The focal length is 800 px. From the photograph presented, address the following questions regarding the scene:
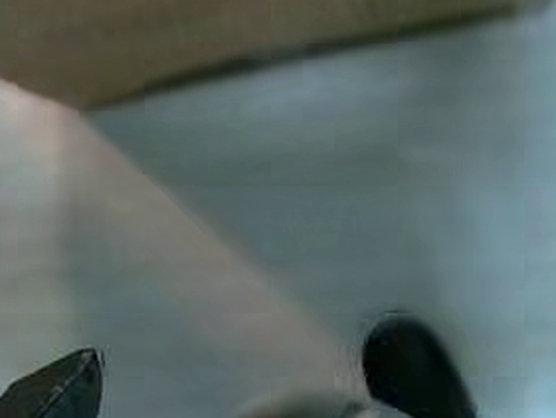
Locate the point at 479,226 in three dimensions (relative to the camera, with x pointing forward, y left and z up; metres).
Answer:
(0.608, -0.151, -0.014)

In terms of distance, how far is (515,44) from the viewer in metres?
0.610

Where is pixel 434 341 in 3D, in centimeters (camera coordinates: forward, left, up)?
(60.2, -11.7, -10.0)

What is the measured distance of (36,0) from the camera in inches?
18.05

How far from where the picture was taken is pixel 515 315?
60.0 cm

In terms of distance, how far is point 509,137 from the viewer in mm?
606

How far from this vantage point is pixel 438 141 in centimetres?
62.0

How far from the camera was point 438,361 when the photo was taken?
572 millimetres

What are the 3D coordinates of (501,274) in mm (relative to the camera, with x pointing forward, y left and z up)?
(604, -167, -49)

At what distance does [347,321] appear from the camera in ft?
2.070

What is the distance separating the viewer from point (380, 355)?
577mm

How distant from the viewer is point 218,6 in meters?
0.509
